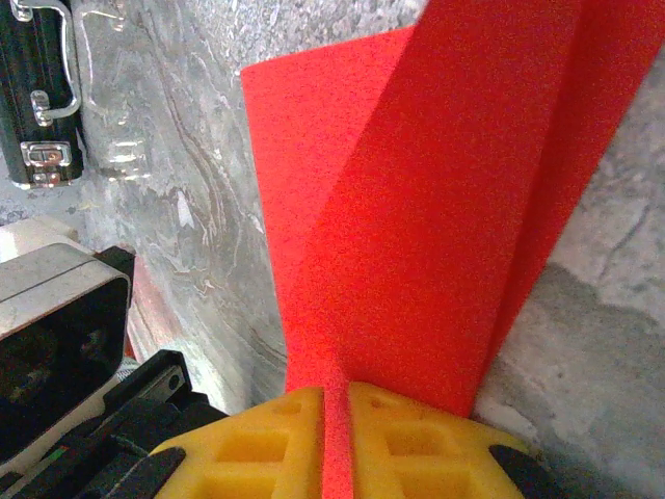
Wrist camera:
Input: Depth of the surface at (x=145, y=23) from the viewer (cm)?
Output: The surface at (x=145, y=23) is at a depth of 18.0 centimeters.
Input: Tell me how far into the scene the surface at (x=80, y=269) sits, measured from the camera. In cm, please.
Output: The range from the camera to the surface at (x=80, y=269) is 10.8 centimeters.
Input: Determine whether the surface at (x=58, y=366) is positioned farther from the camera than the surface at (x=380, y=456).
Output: Yes
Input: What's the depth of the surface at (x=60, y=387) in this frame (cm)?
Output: Seen from the camera, the surface at (x=60, y=387) lies at a depth of 11.1 centimeters.
